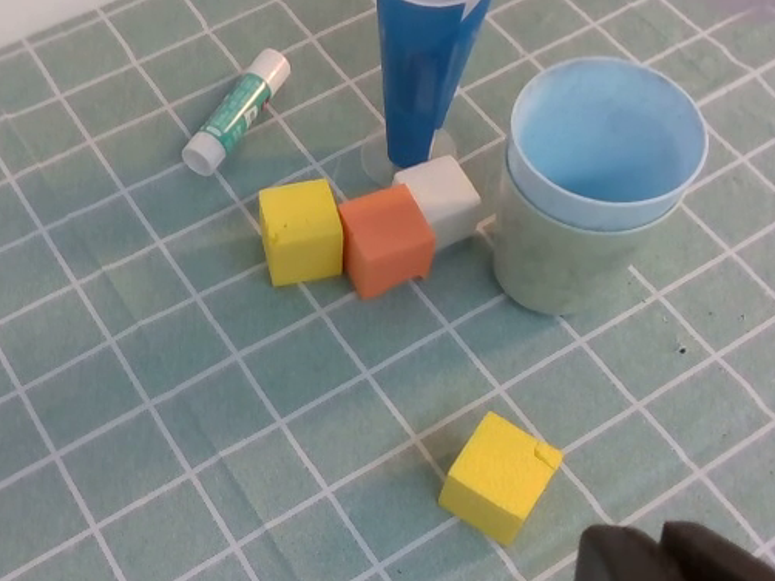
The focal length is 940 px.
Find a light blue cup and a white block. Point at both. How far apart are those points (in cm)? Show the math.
Light blue cup: pixel (607, 146), depth ~ 42.2 cm
White block: pixel (439, 184), depth ~ 45.9 cm
Offset across the image ~ 7.0 cm
Depth offset = 45.9 - 42.2 = 3.7 cm
Distance = sqrt(offset across the image**2 + depth offset**2) = sqrt(7.0**2 + 3.7**2) = 7.9 cm
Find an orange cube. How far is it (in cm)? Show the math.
Pixel: (388, 252)
Edges: (369, 195), (401, 282)
Apparent size = sqrt((401 - 369)**2 + (282 - 195)**2) = 93 px
Physical size ~ 4.5 cm
Depth = focal length * physical size / apparent size = 940 * 4.5 / 93 = 45.5 cm
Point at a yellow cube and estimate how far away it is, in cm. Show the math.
Pixel: (497, 478)
Edges: (470, 522), (525, 433)
Apparent size = sqrt((525 - 470)**2 + (522 - 433)**2) = 105 px
Physical size ~ 4.5 cm
Depth = focal length * physical size / apparent size = 940 * 4.5 / 105 = 40.3 cm
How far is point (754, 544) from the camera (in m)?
0.40
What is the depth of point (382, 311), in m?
0.46
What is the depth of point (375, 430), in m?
0.43
